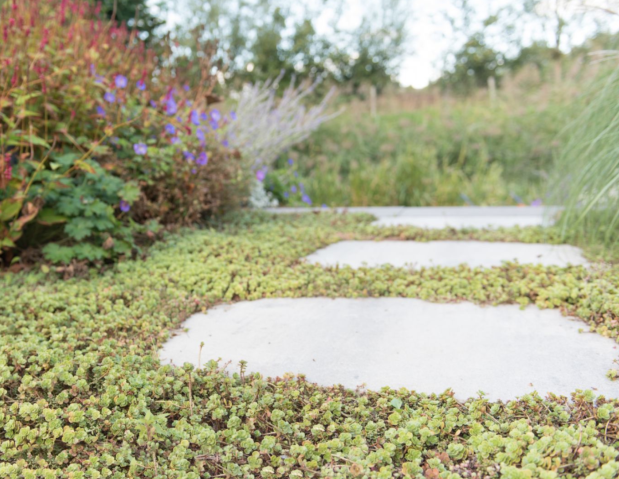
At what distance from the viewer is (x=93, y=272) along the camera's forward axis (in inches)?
95.8

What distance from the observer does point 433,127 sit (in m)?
7.43

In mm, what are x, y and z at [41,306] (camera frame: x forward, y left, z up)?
(1963, 1083, -270)

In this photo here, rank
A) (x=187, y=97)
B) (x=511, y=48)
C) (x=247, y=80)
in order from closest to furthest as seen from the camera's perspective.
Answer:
(x=187, y=97) → (x=247, y=80) → (x=511, y=48)

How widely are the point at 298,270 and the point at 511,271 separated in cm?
102

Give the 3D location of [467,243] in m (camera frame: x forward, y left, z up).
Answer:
(3.08, -0.99, -0.03)

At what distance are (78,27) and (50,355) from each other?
2337 millimetres

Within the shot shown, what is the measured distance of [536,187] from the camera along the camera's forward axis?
588 cm

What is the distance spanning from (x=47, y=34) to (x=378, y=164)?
510 centimetres

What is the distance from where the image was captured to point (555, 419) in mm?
1223

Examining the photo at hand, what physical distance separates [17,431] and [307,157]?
235 inches

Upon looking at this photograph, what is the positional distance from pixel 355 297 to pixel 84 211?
1.45 metres

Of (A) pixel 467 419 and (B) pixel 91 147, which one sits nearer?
(A) pixel 467 419

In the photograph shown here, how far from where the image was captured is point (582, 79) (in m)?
6.28

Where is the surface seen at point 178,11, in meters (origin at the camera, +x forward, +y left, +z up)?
(14.41, 3.89, 6.76)

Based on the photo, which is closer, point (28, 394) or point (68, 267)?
point (28, 394)

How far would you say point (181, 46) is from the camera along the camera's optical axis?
38.2 feet

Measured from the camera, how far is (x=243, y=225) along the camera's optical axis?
3.52m

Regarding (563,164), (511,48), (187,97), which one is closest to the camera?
(563,164)

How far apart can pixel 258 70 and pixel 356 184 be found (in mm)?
9787

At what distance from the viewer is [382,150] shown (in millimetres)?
6854

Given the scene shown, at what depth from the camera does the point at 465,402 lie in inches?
51.6
